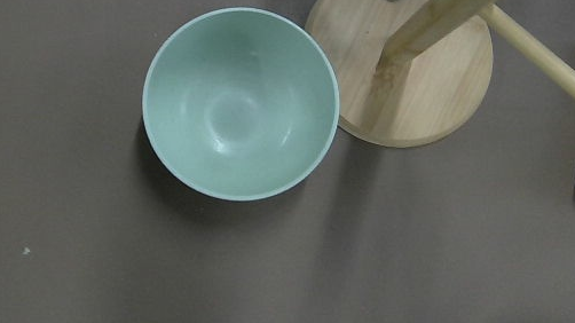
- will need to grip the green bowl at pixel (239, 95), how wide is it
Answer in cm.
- 13.4 cm
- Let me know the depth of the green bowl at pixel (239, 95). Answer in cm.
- 41.2 cm
